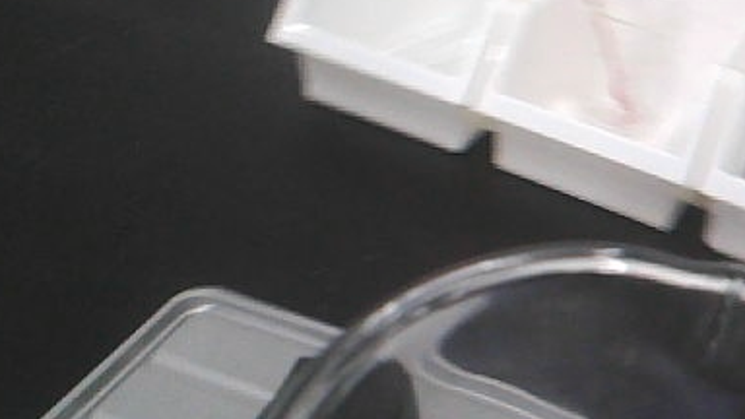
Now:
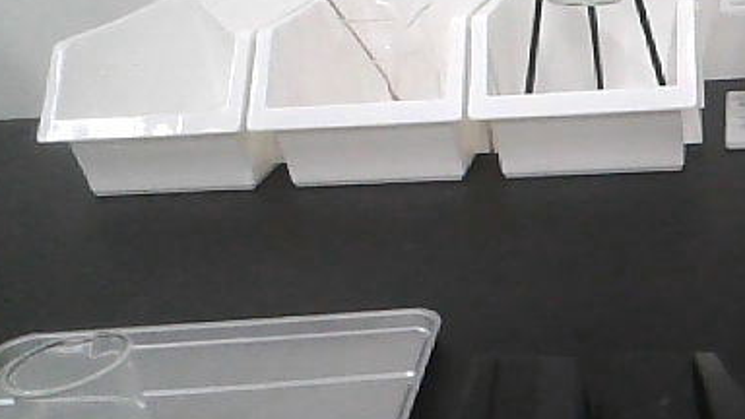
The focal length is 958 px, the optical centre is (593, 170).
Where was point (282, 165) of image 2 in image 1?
[488, 135]
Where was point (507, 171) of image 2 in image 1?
[710, 241]
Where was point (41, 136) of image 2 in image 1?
[275, 34]
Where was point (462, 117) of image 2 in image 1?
[688, 183]
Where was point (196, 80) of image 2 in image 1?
out of view
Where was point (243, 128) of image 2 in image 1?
[468, 104]
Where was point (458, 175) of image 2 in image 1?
[660, 225]
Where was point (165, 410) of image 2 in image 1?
out of view
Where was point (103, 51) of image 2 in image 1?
out of view
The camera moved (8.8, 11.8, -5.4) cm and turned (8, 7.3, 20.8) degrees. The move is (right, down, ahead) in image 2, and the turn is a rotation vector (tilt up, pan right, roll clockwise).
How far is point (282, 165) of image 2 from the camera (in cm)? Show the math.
Same point in image 1: (488, 135)
Lens distortion: small
With the camera's turn undone = (488, 135) rotated by (-8, -7.3, -20.8) degrees = (382, 330)
Shift in y = 330 - 165 = 165 px
Pixels from centre = 330 - 170 = 160 px
Depth = (focal length * move down - pixels from centre * move ahead) / shift = (958 * 11.8 - 160 * (-5.4)) / 165 = (11304.4 - (-864)) / 165 = 12168.4 / 165 = 73.7 cm
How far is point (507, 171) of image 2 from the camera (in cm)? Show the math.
Same point in image 1: (710, 241)
Lens distortion: small
With the camera's turn undone = (710, 241) rotated by (-8, -7.3, -20.8) degrees = (633, 349)
Shift in y = 349 - 171 = 178 px
Pixels from centre = 349 - 170 = 179 px
Depth = (focal length * move down - pixels from centre * move ahead) / shift = (958 * 11.8 - 179 * (-5.4)) / 178 = (11304.4 - (-966.6)) / 178 = 12271 / 178 = 68.9 cm
